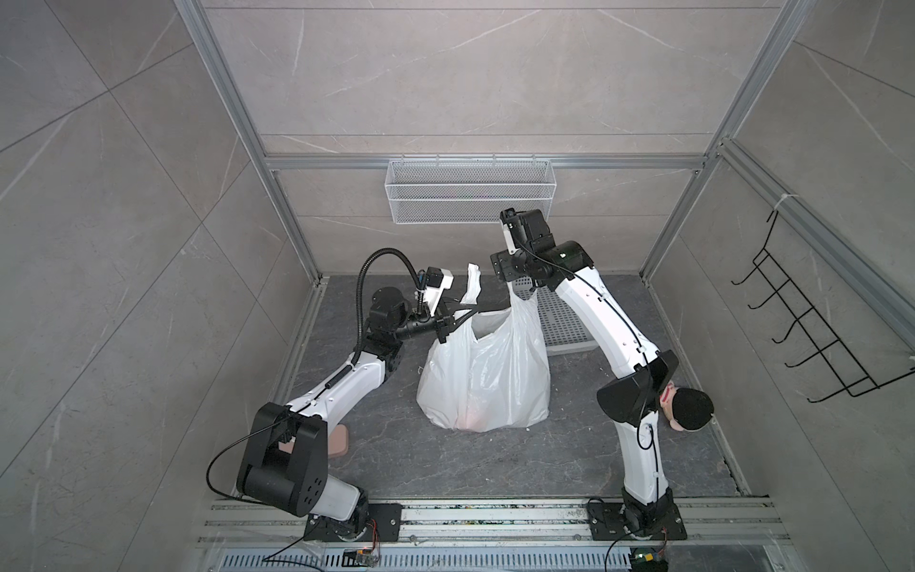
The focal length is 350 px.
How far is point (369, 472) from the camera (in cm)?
82.2
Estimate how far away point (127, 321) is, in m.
0.58
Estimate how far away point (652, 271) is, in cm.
124.6
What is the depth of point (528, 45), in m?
0.74
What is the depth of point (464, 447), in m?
0.86
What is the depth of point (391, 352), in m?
0.64
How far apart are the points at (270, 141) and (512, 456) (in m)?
1.02
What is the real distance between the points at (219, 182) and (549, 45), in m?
0.79
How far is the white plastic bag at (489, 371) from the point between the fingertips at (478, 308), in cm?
17.1
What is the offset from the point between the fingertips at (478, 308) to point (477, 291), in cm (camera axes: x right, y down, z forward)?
-0.3, -3.5, -3.8
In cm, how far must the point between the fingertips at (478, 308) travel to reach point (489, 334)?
10.4
